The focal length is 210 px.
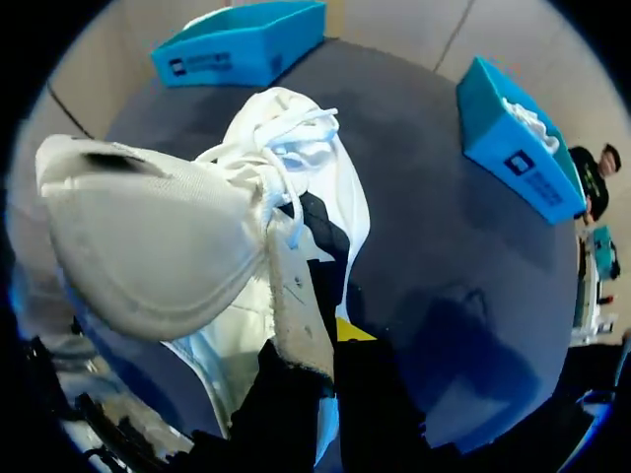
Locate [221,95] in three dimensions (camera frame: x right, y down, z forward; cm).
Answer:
(-22.6, -30.9, 30.9)

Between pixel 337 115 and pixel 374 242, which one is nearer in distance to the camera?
pixel 374 242

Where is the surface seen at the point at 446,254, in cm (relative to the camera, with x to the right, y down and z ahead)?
(16.9, 1.8, 26.6)

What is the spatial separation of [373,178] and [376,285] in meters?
0.148

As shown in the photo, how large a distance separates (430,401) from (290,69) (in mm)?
676

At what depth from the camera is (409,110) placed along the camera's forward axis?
328 mm

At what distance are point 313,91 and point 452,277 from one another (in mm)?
404

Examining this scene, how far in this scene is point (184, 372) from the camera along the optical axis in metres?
0.198

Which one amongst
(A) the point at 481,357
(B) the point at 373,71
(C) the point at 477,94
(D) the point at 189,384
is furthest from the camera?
(B) the point at 373,71

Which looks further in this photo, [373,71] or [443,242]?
[373,71]

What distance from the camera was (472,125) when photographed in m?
0.284

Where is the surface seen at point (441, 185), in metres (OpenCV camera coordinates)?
(0.181, -0.092, 0.292)

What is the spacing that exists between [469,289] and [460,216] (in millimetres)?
116

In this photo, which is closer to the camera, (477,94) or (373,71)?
(477,94)

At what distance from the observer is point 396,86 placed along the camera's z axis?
1.139 feet

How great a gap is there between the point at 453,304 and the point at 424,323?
54 millimetres

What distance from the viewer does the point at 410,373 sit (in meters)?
0.225

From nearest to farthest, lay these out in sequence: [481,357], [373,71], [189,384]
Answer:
[189,384] < [481,357] < [373,71]

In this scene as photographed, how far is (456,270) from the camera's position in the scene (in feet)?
0.860

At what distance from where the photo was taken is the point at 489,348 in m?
0.236

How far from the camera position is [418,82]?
363 mm

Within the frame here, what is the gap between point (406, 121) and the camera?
1.047 feet

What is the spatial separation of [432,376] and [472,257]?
0.191 m
